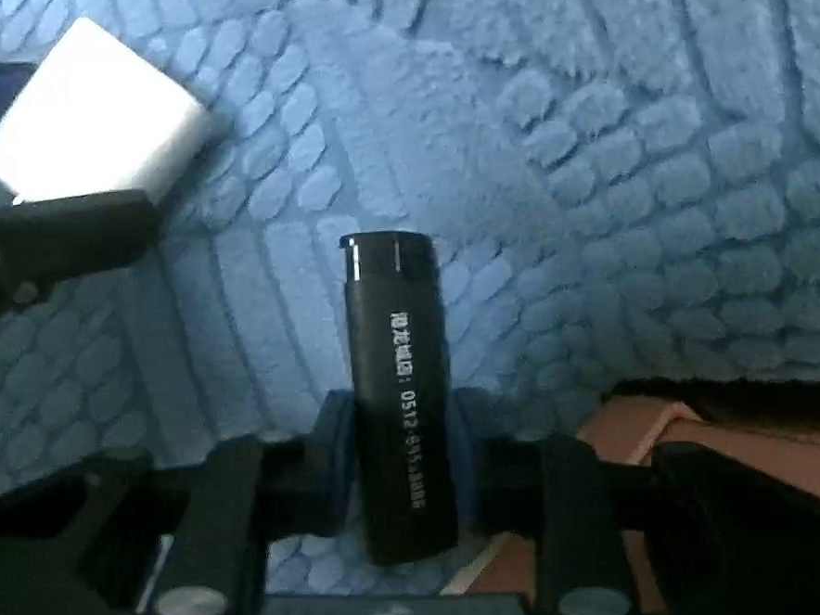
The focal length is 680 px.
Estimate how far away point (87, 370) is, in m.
0.140
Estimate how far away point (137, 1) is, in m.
0.144
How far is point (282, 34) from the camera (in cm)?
13.9
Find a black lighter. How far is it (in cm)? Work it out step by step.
Pixel: (399, 393)
Opposite edges: (354, 401), (448, 394)
Size in the image = √((448 − 354)² + (401 − 394)²) = 94 px
Actual size ≈ 1.7 cm
Distance = focal length × actual size ÷ size in the image = 680 × 1.7 ÷ 94 = 12.3 cm
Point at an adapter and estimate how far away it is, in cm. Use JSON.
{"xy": [97, 124], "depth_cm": 12.3}
